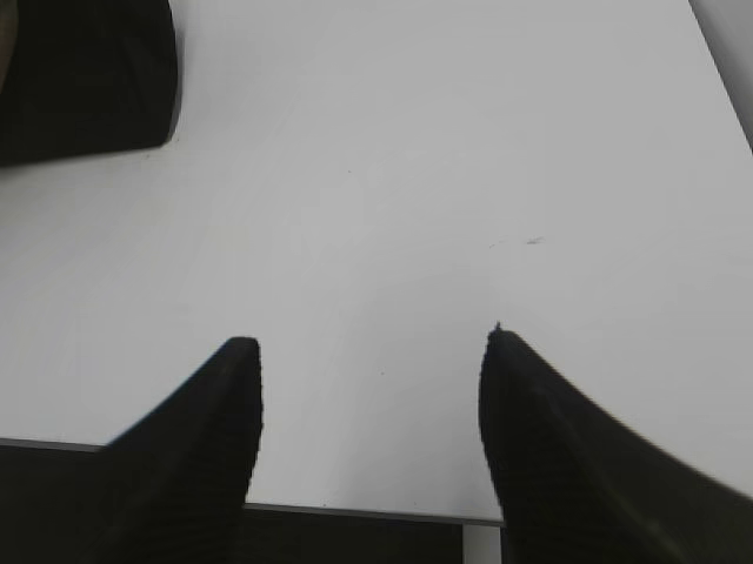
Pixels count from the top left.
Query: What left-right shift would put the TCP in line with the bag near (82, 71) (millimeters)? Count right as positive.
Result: -182
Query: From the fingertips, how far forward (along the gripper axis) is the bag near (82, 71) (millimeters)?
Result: 298
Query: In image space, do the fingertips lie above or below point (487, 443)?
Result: above
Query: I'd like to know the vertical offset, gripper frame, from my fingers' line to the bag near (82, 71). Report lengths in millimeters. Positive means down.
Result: -29
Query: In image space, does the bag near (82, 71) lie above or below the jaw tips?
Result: above
